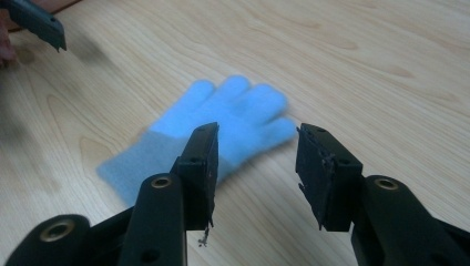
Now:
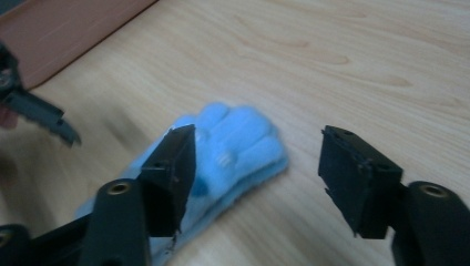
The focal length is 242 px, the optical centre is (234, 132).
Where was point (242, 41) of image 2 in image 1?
[252, 14]
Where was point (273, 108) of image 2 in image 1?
[281, 82]
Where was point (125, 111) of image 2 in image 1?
[124, 68]
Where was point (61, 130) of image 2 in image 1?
moved
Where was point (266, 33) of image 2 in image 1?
[278, 10]
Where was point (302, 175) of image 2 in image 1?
hidden
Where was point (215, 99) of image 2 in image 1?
[223, 67]
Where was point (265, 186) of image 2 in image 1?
[270, 156]
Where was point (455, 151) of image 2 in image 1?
[447, 139]
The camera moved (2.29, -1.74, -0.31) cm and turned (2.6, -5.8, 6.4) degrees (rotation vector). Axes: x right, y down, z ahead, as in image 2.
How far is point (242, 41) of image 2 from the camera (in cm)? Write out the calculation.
In image 1: (252, 14)
Lens distortion: small
With the camera's turn undone = (252, 14) rotated by (-2.6, 5.8, -6.4) degrees = (264, 24)
Disparity in x = 264 − 242 = 22 px
Pixels from centre = 264 − 234 = 30 px
Depth = (focal length × move right − pixels from centre × move ahead) ÷ disparity = (242 × 2.29 − 30 × (-0.31)) ÷ 22 = (554.18 − (-9.3)) ÷ 22 = 563.48 ÷ 22 = 25.6 cm
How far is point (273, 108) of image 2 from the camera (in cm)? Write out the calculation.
In image 1: (281, 82)
Lens distortion: small
With the camera's turn undone = (281, 82) rotated by (-2.6, 5.8, -6.4) degrees = (301, 86)
Disparity in x = 301 − 273 = 28 px
Pixels from centre = 301 − 234 = 67 px
Depth = (focal length × move right − pixels from centre × move ahead) ÷ disparity = (242 × 2.29 − 67 × (-0.31)) ÷ 28 = (554.18 − (-20.77)) ÷ 28 = 574.95 ÷ 28 = 20.5 cm
